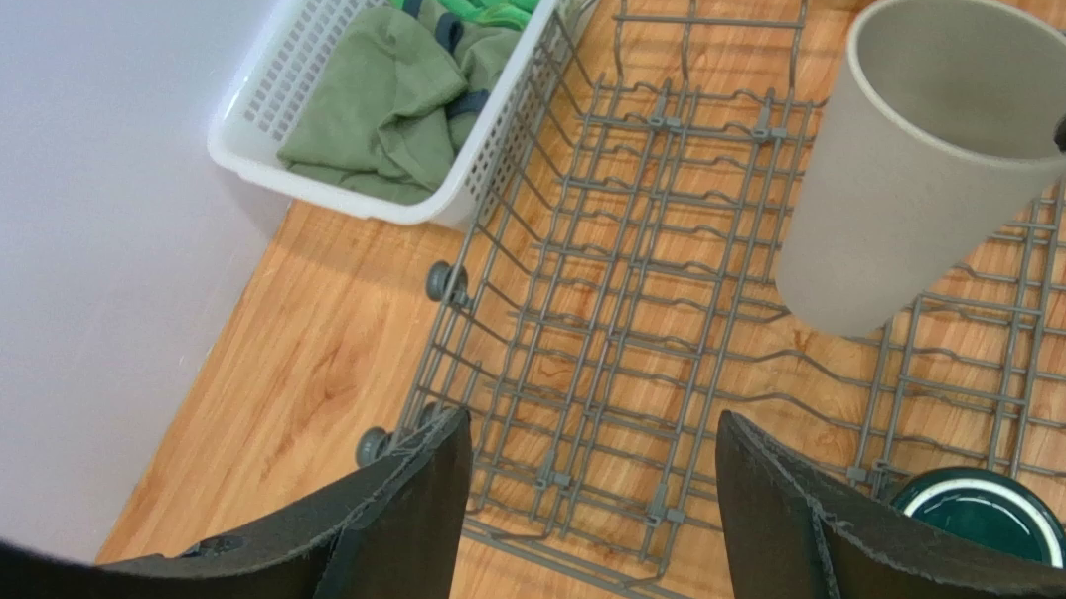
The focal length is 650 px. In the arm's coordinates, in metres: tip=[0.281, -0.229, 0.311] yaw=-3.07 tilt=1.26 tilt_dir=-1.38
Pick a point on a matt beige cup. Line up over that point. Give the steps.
Matt beige cup: pixel (965, 77)
Spot straight below the gripper: (753, 536)
Offset right in the picture ≈ 0.120 m
Offset up in the picture ≈ 0.158 m
Picture right, in the arm's axes = (cos(yaw), sin(yaw)) = (cos(-3.07), sin(-3.07)) = (-0.997, -0.072)
Picture up, in the arm's axes = (-sin(yaw), cos(yaw)) = (0.072, -0.997)
Move = offset right × picture right + offset up × picture up = 0.120 × (-0.997, -0.072) + 0.158 × (0.072, -0.997) = (-0.108, -0.166) m
New position = tip + move = (0.281, -0.229) + (-0.108, -0.166) = (0.173, -0.395) m
Distance to move = √((-0.108)² + (-0.166)²) = 0.198 m
Already lined up (within 0.02 m)? 0.198 ≥ 0.02, so no
